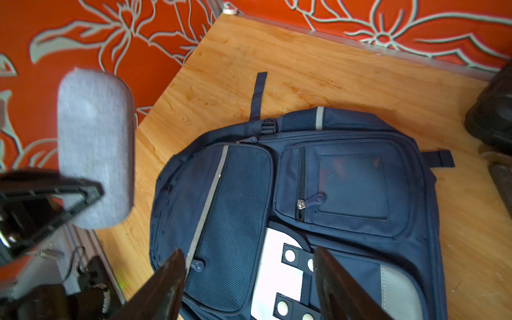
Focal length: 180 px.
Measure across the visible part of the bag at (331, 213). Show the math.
Real span ≈ 41.3 cm
Edges: (151, 213), (438, 213)
Apparent span = 438 - 151 = 287 px
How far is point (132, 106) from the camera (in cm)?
19.9
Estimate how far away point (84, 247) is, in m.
0.481
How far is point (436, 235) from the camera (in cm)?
19.4
